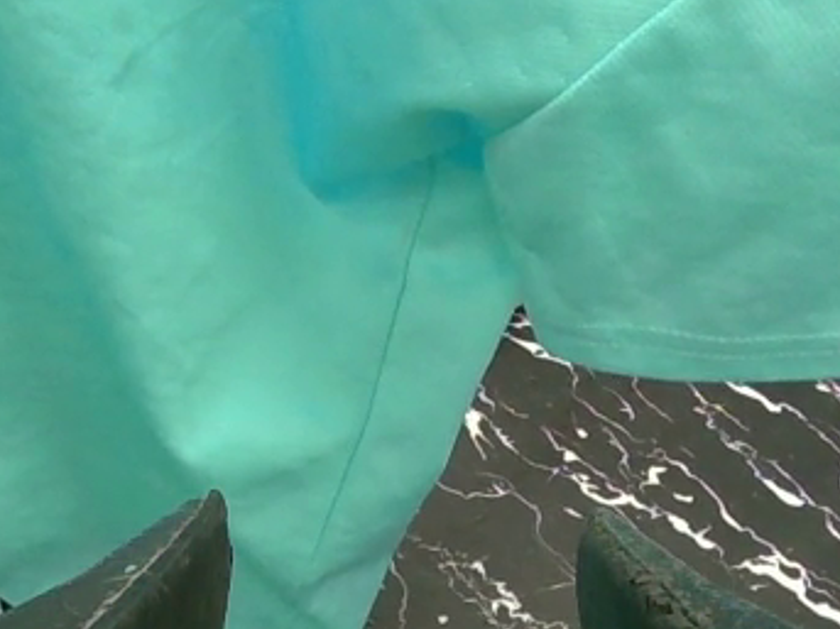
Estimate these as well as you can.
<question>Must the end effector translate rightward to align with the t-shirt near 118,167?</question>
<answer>no</answer>
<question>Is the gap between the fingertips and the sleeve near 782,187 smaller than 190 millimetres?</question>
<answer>yes</answer>
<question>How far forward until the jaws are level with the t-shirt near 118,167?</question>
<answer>14.5 centimetres</answer>
